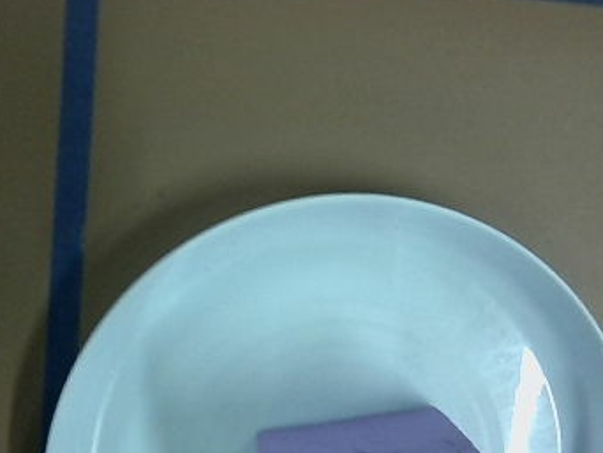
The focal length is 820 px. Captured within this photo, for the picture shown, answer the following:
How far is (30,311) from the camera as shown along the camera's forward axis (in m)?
0.252

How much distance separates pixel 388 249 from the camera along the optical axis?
25.6 centimetres

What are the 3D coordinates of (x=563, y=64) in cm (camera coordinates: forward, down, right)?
(27.0, -5.2, 8.3)

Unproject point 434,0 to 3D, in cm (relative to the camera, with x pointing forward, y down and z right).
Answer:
(26.1, -7.0, 4.1)

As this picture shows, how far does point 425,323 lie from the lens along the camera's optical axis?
0.266 m

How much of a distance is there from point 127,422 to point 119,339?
1.09 inches

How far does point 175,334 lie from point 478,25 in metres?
0.136

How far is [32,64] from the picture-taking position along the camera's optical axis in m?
0.245

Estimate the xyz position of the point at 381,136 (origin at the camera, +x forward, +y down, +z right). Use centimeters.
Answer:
(26.3, -2.8, 2.5)

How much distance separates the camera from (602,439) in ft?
0.902

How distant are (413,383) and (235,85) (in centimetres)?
11.1

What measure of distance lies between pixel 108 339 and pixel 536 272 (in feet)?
0.439

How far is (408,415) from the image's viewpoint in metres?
0.261

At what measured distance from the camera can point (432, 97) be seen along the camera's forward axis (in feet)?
0.867

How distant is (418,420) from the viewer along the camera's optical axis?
25.6cm

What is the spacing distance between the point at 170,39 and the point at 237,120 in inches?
1.26

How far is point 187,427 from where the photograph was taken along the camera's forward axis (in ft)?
0.838

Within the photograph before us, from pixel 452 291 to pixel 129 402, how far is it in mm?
108
